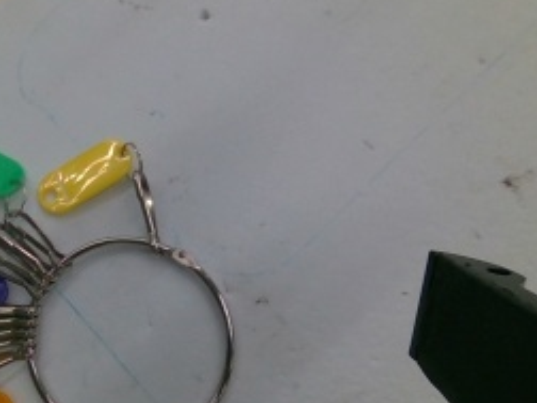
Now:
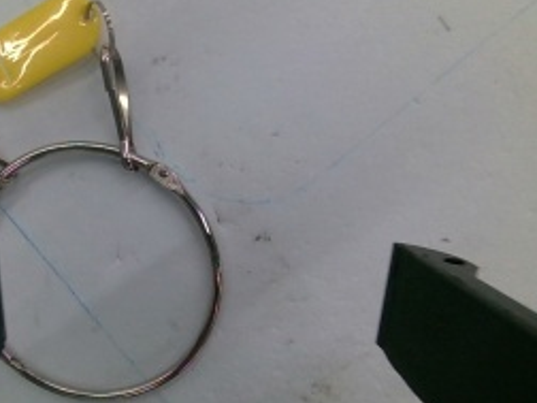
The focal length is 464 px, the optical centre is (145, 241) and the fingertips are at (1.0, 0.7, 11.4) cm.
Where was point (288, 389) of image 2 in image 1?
out of view
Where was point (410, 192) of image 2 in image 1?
[370, 259]
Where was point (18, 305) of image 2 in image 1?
[68, 370]
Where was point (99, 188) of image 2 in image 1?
[133, 271]
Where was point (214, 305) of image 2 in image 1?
[228, 357]
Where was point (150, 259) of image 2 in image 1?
[175, 323]
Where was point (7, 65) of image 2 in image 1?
[66, 188]
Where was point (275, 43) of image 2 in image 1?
[254, 164]
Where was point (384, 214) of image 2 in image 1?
[354, 276]
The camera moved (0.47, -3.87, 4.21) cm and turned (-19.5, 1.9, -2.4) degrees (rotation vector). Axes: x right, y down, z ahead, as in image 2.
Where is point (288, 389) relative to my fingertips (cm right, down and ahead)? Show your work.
Match in image 1: out of view, so can't triangulate
Depth by eye: about 15.6 cm
Right of the camera = (x - centre x) * depth / focal length = (288 - 145) * 15.6 / 464 = 4.8 cm
Down from the camera = (y - centre y) * depth / focal length = (389 - 241) * 15.6 / 464 = 5.0 cm
From the fingertips = (right, down, depth) - fingertips = (4.8, 5.0, 15.6) - (1.0, 0.7, 11.4) = (3.8, 4.3, 4.2) cm
Is that point where the fingertips would close? no
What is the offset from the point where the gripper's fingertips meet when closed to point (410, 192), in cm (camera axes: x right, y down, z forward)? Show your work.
Match in image 1: (370, 259)
Lens distortion: small
Without the rotation = (370, 259) rotated by (19.5, -1.9, 2.4) degrees = (363, 107)
Shift in y = 107 - 192 = -85 px
Pixels from centre = 107 - 241 = -134 px
Depth = (focal length * move down - pixels from centre * move ahead) / shift = (464 * (-3.87) - (-134) * 4.21) / (-85) = (-1795.68 - (-564.14)) / (-85) = -1231.54 / (-85) = 14.5 cm
Right of the camera = (x - centre x) * depth / focal length = (410 - 145) * 14.5 / 464 = 8.3 cm
Down from the camera = (y - centre y) * depth / focal length = (192 - 241) * 14.5 / 464 = -1.5 cm
From the fingertips = (right, down, depth) - fingertips = (8.3, -1.5, 14.5) - (1.0, 0.7, 11.4) = (7.3, -2.2, 3.1) cm
Is that point where the fingertips would close? no
